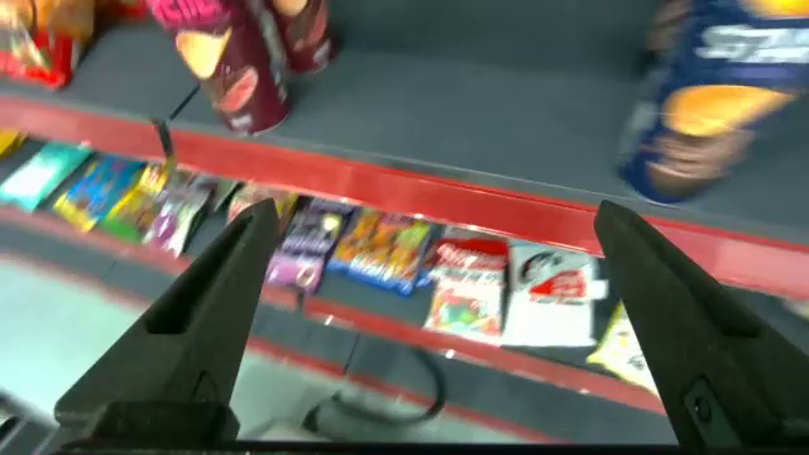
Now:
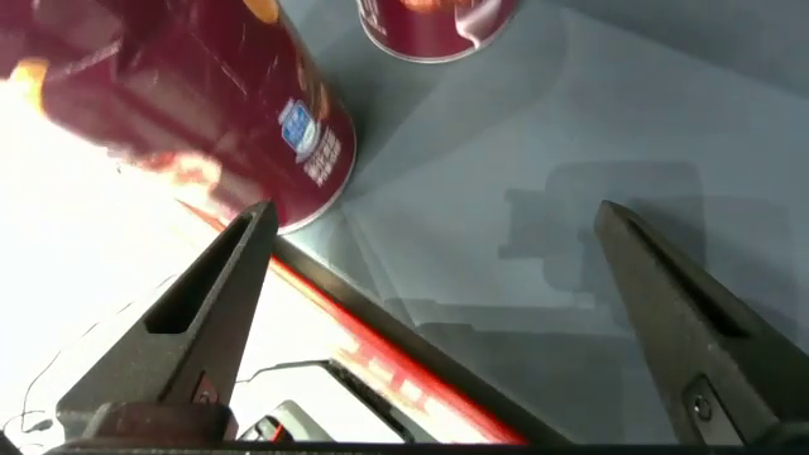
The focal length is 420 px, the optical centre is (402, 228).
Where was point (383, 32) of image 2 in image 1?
[288, 64]
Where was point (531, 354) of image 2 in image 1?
[361, 140]
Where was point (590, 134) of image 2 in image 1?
[371, 82]
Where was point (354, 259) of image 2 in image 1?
[291, 134]
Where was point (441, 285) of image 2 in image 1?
[326, 132]
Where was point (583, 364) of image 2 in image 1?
[378, 137]
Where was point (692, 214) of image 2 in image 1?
[407, 94]
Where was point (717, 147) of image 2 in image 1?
[413, 76]
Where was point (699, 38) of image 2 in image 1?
[403, 51]
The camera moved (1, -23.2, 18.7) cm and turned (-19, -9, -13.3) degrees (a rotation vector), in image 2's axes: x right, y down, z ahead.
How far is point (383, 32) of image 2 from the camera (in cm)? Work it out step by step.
In image 1: (288, 64)
Lens distortion: small
Corrected for the turn = (288, 64) rotated by (19, 9, 13.3) degrees = (406, -141)
Parallax in y = -141 - 32 = -173 px
Pixels from centre = -141 - 228 = -369 px
Depth = (focal length × move down - pixels from centre × move ahead) / parallax = (420 × (-23.2) - (-369) × 18.7) / (-173) = (-9744 - (-6900.3)) / (-173) = -2843.7 / (-173) = 16.4 cm
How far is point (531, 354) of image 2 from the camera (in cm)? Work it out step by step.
In image 1: (361, 140)
Lens distortion: small
Corrected for the turn = (361, 140) rotated by (19, 9, 13.3) degrees = (468, -22)
Parallax in y = -22 - 354 = -376 px
Pixels from centre = -22 - 228 = -250 px
Depth = (focal length × move down - pixels from centre × move ahead) / parallax = (420 × (-23.2) - (-250) × 18.7) / (-376) = (-9744 - (-4675)) / (-376) = -5069 / (-376) = 13.5 cm
